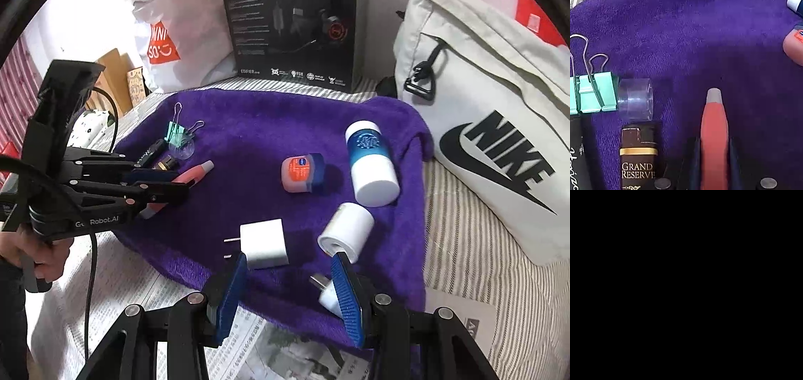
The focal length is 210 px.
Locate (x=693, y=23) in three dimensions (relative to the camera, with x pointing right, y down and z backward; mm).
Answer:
(5, -63, -181)

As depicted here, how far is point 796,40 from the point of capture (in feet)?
0.493

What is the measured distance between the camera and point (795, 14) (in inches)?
7.53

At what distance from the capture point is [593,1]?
153mm

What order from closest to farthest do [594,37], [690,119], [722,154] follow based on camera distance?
[722,154]
[690,119]
[594,37]

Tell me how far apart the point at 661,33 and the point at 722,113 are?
9.0 centimetres

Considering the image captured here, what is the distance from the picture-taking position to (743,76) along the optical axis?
15.4 cm

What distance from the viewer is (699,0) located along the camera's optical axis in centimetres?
18.1

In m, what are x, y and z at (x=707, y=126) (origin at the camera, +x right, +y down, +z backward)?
(0.012, 0.018, -0.123)

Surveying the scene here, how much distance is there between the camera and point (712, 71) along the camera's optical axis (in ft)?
0.513

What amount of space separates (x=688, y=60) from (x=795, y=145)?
100 mm

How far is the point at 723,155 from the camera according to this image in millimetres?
113

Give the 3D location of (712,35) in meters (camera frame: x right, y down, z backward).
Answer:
(0.022, -0.050, -0.175)

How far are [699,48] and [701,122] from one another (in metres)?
0.063

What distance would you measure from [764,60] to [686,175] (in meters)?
0.117

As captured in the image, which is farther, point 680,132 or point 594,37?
point 594,37

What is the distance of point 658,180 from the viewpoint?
83mm

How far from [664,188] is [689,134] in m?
0.057

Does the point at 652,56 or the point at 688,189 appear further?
the point at 652,56

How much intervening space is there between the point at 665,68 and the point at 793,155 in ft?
0.364

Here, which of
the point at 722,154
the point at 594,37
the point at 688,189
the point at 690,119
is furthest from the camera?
the point at 594,37

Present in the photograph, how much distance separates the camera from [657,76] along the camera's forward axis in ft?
0.505

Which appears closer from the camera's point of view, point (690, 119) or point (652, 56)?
point (690, 119)
